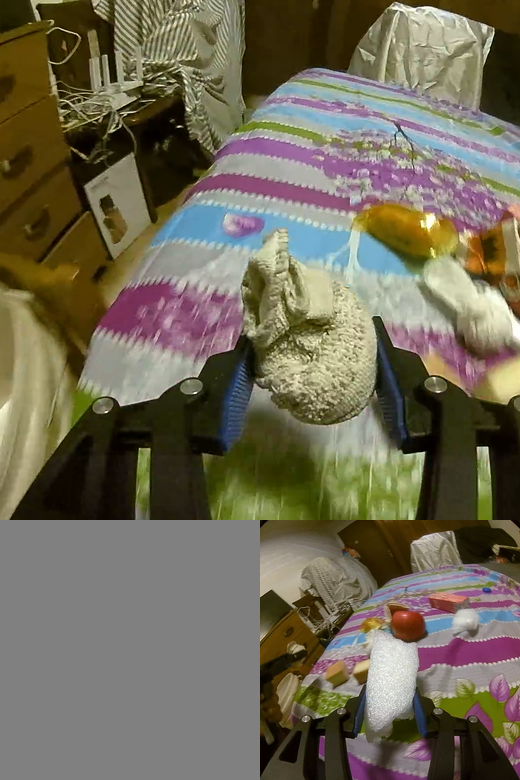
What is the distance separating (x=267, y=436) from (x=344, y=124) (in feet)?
1.917

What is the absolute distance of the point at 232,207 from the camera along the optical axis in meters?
0.338

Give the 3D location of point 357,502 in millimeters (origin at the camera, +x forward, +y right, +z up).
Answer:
(130, 49, -143)

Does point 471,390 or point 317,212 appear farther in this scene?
point 317,212

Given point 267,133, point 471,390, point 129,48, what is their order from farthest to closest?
point 129,48, point 267,133, point 471,390

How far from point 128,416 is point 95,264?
978mm

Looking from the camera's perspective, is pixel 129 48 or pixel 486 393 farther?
pixel 129 48

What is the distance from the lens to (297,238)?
0.997 feet

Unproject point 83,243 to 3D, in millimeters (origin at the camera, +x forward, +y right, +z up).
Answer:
(835, -557, 47)

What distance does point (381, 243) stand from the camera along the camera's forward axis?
30.3 cm

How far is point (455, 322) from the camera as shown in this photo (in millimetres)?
225

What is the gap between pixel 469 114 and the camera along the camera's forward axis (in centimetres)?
82.0

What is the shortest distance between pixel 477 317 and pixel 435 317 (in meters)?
0.041

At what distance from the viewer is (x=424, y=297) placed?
24.8cm

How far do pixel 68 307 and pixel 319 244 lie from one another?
0.823 feet

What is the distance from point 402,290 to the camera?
257mm

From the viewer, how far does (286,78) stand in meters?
2.262

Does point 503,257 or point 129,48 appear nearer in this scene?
point 503,257

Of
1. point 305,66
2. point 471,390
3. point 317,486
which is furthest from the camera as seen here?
point 305,66

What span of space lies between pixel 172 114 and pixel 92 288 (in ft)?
3.323

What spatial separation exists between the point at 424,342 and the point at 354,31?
2.056 metres

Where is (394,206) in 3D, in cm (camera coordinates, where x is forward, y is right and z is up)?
(29.6, 14.0, 5.7)

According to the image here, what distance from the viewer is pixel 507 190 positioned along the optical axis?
1.443ft
